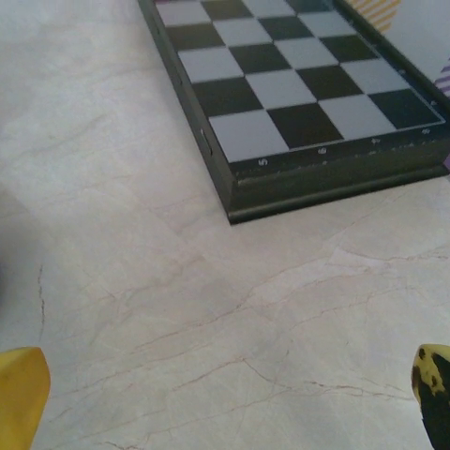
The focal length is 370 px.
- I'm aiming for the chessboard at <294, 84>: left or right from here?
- Right
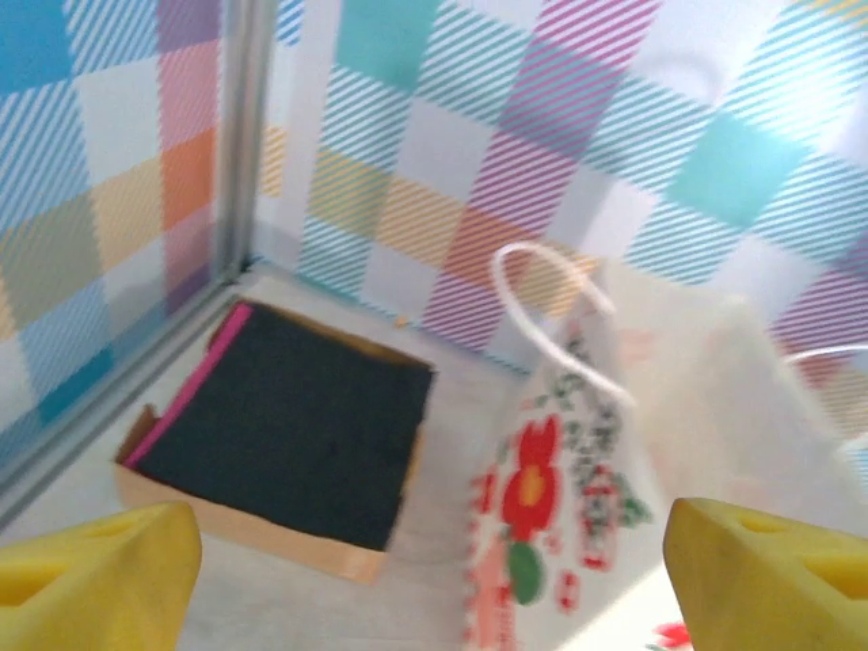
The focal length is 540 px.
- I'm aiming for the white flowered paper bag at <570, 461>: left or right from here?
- Right
